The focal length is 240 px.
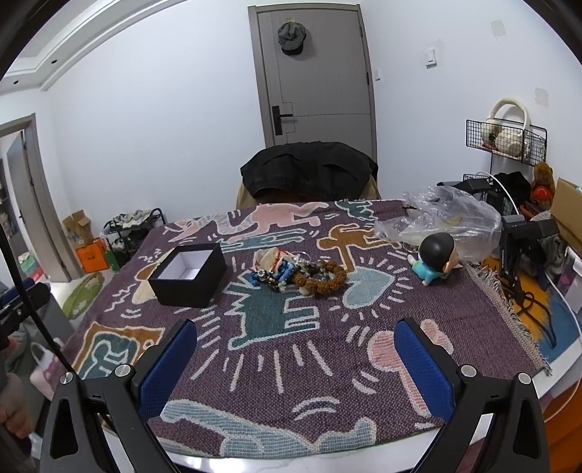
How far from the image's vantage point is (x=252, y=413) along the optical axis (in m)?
0.20

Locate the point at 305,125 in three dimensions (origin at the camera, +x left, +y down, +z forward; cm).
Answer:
(-10.9, -86.3, 169.3)

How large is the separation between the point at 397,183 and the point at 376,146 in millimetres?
442

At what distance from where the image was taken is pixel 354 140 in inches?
69.21

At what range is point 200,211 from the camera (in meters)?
1.97

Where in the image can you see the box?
(189,275)

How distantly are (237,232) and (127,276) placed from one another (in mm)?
312

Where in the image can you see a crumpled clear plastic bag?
(444, 219)

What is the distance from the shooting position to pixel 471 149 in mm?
715

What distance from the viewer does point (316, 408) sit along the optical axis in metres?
0.20

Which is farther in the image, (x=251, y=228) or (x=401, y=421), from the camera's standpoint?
(x=251, y=228)

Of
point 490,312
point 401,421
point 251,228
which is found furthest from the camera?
point 251,228

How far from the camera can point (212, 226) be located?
668 millimetres

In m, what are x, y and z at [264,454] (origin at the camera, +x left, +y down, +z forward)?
(0.028, 0.211, 0.157)

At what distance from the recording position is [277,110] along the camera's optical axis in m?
1.62

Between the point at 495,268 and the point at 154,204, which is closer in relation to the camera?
the point at 495,268

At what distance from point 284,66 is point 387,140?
3.140 feet

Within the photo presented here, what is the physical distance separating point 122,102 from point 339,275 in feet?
7.38

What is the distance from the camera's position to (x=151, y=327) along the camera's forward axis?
32.7cm
